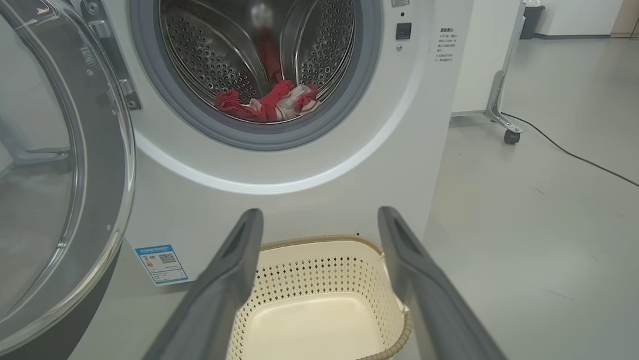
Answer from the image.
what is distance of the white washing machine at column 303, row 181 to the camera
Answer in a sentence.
In this image, the depth of the white washing machine at column 303, row 181 is roughly 492 mm.

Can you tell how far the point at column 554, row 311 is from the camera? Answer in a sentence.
The point at column 554, row 311 has a depth from the camera of 528 mm.

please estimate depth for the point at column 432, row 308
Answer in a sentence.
Along the camera's viewing axis, the point at column 432, row 308 is 65 mm out.

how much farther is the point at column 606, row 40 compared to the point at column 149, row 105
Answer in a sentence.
Measured from the camera, the point at column 606, row 40 sits behind the point at column 149, row 105 by 2171 mm.

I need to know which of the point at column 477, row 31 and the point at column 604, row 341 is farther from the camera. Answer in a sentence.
Of the point at column 477, row 31 and the point at column 604, row 341, the one sitting further away is the point at column 477, row 31.

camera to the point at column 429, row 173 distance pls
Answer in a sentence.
The picture puts the point at column 429, row 173 at a depth of 518 mm.

